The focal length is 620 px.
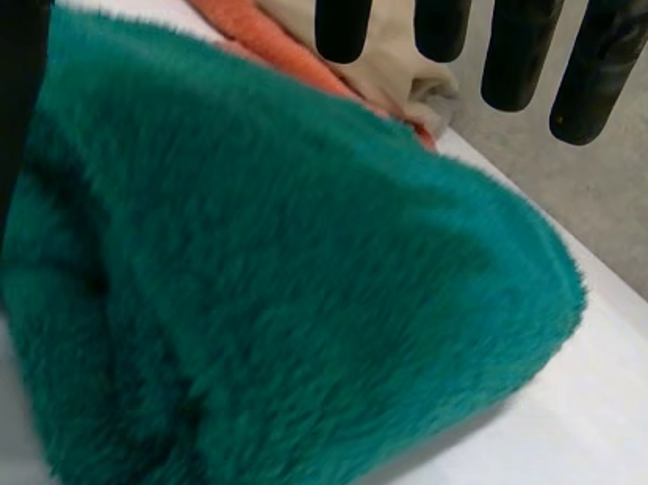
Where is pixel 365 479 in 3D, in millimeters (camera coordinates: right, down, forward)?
(12, 68, 173)

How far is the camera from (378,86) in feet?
1.590

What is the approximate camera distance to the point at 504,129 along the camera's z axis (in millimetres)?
783

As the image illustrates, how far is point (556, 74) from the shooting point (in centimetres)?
74.3

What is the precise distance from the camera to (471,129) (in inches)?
32.05

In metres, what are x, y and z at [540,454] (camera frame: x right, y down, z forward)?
(0.086, 0.084, 0.240)

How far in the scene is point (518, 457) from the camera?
0.751 ft

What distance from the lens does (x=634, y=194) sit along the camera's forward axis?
0.675m

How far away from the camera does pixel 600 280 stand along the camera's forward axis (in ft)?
1.919

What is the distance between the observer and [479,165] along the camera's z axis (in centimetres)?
72.9

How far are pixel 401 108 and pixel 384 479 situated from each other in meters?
0.377

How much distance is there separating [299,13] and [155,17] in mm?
111

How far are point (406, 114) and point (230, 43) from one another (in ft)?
0.509

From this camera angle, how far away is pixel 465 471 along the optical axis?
0.664 ft

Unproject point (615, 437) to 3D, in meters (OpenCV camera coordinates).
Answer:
(0.142, 0.095, 0.295)
